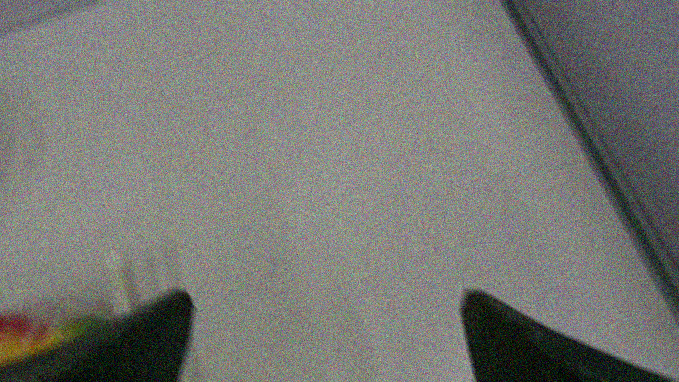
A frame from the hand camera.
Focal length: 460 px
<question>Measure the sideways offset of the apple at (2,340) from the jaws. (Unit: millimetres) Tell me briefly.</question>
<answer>Approximately 275 mm left.</answer>
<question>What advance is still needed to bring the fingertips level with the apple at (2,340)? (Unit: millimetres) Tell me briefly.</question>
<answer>Approx. 98 mm.</answer>
